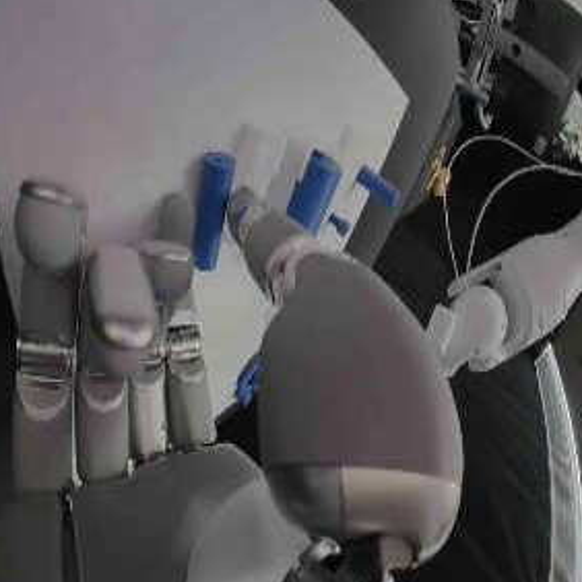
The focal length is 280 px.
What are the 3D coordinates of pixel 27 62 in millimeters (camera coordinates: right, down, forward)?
(-68, -53, 42)

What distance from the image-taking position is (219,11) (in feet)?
0.28

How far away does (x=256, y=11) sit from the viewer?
0.10m

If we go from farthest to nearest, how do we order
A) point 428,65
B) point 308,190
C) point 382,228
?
point 382,228
point 428,65
point 308,190

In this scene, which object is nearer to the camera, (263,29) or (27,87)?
(27,87)

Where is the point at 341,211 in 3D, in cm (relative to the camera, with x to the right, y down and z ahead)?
(5.6, -6.7, 29.7)

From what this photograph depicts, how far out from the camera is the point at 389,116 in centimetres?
28.5

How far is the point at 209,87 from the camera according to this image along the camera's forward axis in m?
0.10

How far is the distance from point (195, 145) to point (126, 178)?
3.4 cm

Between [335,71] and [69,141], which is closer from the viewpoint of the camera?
[69,141]

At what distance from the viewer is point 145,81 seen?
7.7 cm

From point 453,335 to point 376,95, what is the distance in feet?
0.83

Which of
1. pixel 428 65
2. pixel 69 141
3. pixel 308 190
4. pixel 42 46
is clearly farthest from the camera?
pixel 428 65

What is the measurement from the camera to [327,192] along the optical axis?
168mm

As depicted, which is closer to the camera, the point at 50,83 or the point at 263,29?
the point at 50,83

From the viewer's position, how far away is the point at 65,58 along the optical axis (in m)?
0.05

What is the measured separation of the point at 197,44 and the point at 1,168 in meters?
0.08

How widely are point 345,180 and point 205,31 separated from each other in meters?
0.19

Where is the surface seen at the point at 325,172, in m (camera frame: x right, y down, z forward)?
(0.022, -0.055, 0.159)

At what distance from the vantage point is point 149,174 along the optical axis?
0.10 meters

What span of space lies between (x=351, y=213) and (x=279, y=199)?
0.578ft

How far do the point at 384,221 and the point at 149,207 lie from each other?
1.897 feet

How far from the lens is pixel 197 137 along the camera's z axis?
11.0 centimetres
